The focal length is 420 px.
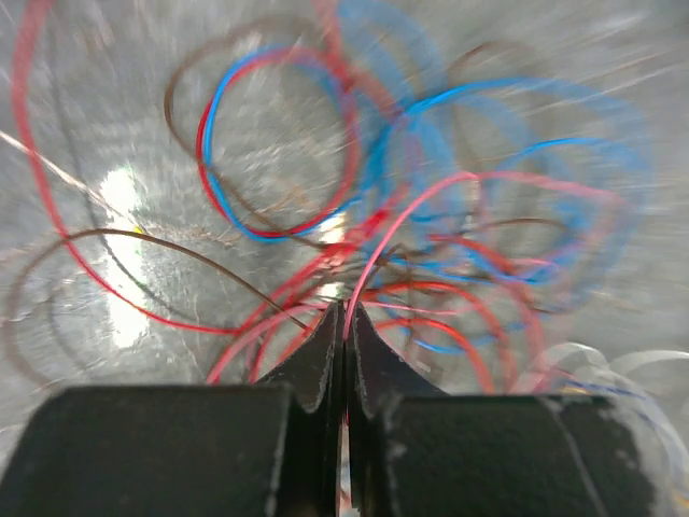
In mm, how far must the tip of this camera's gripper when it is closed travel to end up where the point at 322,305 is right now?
65

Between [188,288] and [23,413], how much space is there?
90 millimetres

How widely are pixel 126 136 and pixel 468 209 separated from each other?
16.8 cm

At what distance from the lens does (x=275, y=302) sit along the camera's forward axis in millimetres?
206

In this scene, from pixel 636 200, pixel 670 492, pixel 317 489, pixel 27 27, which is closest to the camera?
pixel 317 489

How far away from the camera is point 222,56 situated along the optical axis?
17.8 centimetres

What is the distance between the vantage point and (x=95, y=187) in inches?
6.87

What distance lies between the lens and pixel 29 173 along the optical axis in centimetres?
16.7

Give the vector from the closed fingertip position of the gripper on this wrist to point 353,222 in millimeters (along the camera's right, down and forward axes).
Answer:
(3, -37, 60)

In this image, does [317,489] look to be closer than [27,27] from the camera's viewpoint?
Yes

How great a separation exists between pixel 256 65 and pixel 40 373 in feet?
0.541

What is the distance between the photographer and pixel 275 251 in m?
0.201

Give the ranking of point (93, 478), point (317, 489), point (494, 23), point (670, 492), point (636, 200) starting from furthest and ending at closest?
point (670, 492), point (636, 200), point (494, 23), point (317, 489), point (93, 478)

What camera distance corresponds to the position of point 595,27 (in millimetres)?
228

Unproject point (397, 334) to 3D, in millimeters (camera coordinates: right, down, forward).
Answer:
(25, 40, 229)

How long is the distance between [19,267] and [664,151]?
0.351m

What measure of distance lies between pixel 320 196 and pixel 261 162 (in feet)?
0.104

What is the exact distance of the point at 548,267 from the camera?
0.252 meters

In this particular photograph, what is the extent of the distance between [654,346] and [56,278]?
362 mm

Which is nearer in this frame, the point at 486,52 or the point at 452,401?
the point at 452,401

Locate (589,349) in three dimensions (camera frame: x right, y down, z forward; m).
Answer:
(0.158, 0.059, 0.276)

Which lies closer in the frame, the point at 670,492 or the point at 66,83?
the point at 66,83

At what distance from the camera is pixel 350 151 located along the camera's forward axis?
0.663 feet

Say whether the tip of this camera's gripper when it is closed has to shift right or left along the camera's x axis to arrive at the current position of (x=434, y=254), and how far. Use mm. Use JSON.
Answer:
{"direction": "right", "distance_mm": 46}

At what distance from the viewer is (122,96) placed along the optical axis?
0.170 meters

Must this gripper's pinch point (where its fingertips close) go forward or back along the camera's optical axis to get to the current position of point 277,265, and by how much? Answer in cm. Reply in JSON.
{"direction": "forward", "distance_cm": 5.4}

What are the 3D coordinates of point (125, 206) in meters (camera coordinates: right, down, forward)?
(-0.096, -0.023, 0.179)
